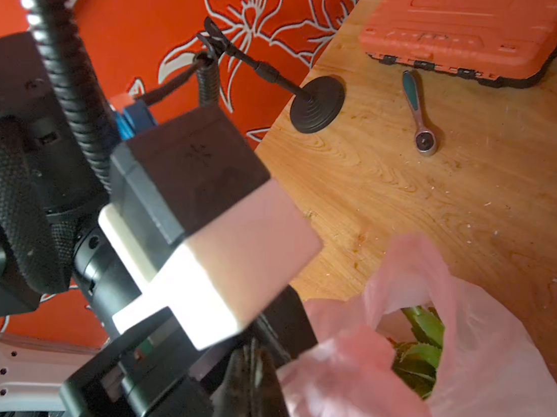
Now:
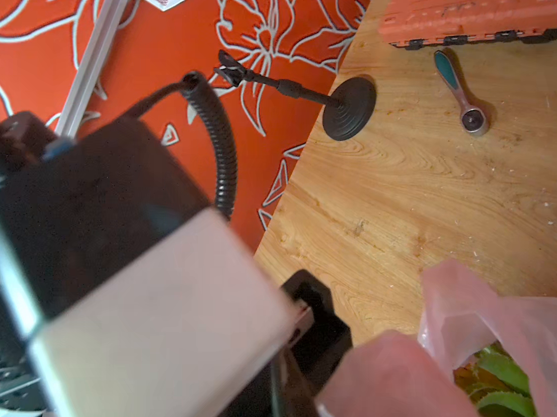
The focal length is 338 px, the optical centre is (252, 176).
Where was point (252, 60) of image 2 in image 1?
[233, 33]
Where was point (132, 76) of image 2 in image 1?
[106, 18]
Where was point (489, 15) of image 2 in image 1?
[457, 51]
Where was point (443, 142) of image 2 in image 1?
[395, 155]
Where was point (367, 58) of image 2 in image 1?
[341, 60]
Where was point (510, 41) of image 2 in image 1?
[469, 79]
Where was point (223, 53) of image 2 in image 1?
[209, 20]
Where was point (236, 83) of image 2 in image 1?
[218, 54]
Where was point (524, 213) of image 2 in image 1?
[450, 230]
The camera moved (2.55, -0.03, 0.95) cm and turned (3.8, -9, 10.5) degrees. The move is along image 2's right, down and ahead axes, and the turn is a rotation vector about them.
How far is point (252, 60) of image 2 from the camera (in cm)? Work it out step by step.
Same point in image 1: (233, 33)
Lens distortion: small, but non-square pixels can throw off triangulation
Depth by eye ≈ 67.8 cm
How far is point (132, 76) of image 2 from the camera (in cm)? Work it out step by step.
Same point in image 1: (106, 18)
Lens distortion: small, but non-square pixels can throw off triangulation
Depth by eye ≈ 59.3 cm
